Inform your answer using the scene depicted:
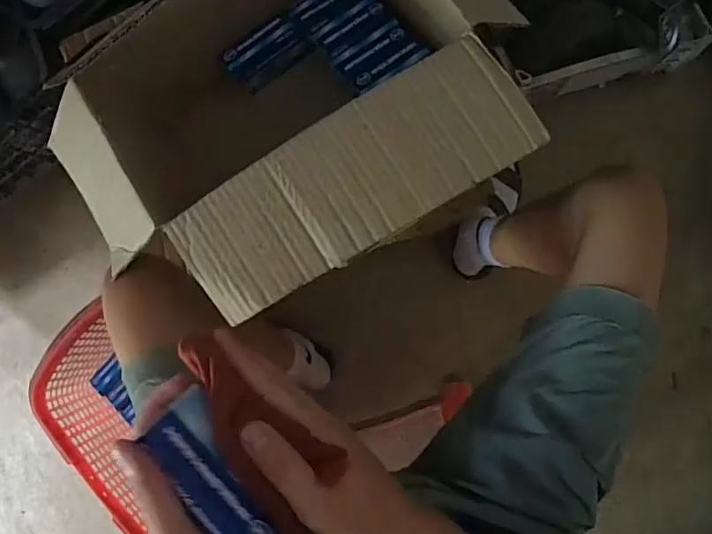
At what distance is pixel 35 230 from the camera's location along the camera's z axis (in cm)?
104.9

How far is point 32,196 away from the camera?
1.023m

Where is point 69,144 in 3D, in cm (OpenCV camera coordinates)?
(-30.0, -14.5, 52.2)

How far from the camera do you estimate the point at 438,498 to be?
0.443 metres

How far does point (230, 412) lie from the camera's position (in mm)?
272

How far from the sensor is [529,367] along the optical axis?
0.497m

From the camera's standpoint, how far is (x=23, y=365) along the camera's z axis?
99.4 cm

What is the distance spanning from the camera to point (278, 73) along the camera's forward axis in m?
0.669

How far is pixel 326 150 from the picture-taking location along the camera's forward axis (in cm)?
45.1

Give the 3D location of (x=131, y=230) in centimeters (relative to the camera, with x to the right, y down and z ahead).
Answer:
(-21.6, -3.9, 49.6)

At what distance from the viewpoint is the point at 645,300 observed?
472 millimetres
